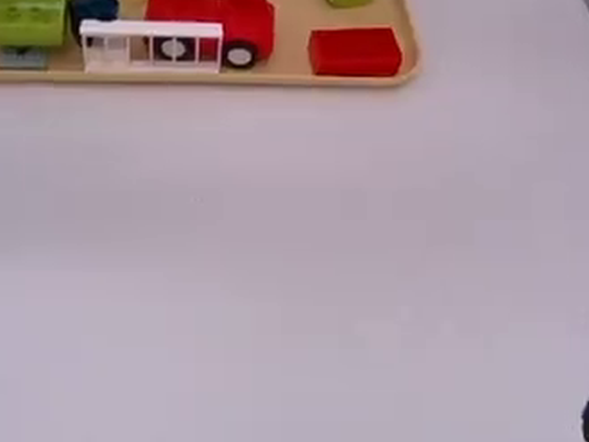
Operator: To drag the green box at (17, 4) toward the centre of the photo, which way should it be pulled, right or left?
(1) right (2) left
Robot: (1) right
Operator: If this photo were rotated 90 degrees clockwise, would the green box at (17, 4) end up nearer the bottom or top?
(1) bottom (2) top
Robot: (2) top
